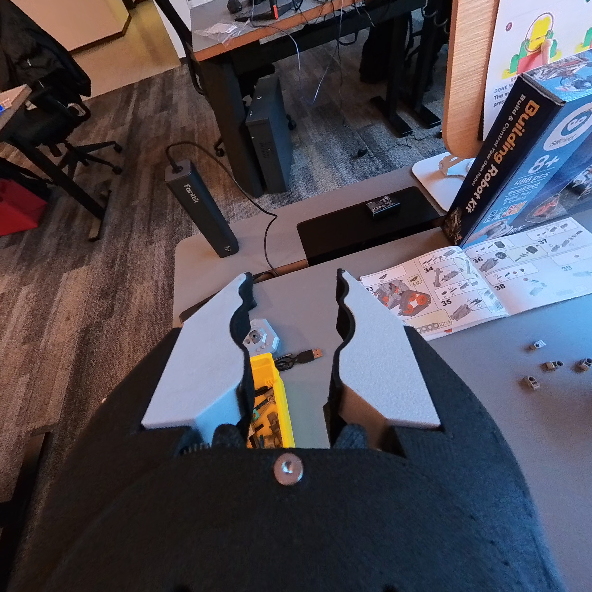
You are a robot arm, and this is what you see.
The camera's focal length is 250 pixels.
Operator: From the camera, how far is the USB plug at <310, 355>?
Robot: 37.0 centimeters.
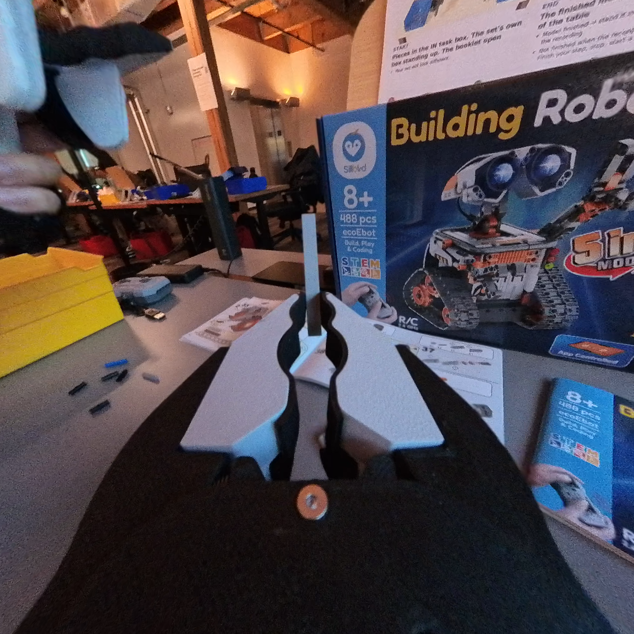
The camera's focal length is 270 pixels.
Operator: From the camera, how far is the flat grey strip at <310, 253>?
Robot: 15.2 centimeters.
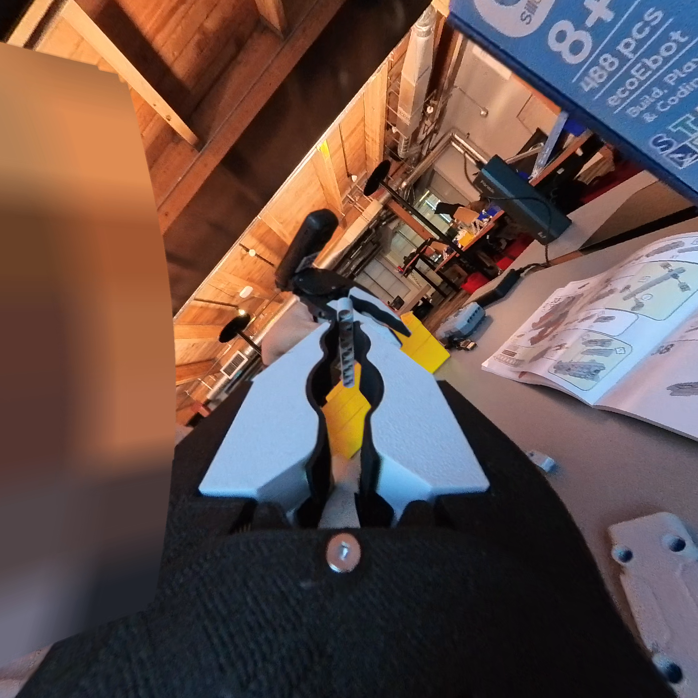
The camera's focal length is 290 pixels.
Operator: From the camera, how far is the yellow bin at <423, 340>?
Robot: 50.3 centimeters.
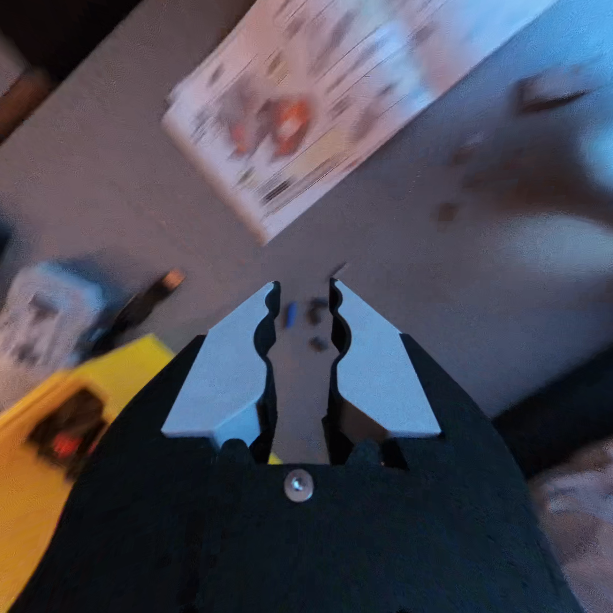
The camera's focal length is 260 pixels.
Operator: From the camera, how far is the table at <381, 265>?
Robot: 24.8 centimeters.
